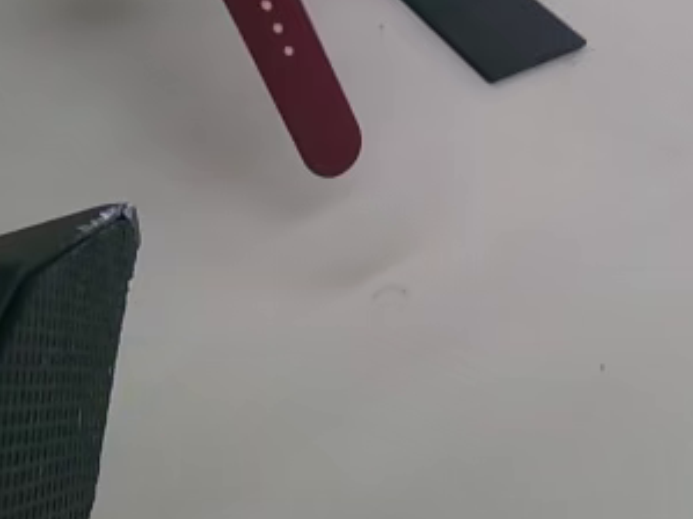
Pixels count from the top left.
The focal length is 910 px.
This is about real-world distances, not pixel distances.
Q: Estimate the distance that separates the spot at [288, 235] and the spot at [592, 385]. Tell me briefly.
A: Looks like 98 mm.
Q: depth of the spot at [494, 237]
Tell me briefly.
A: Maybe 294 mm.
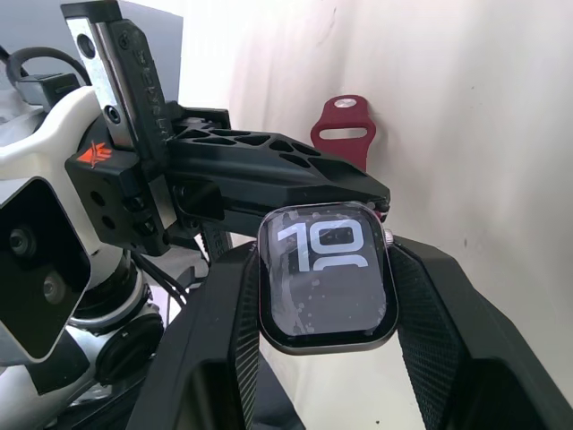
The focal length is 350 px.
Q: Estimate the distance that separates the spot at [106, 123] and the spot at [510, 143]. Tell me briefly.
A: Looks like 138 mm.
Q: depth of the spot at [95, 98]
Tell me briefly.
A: Maybe 128 mm.
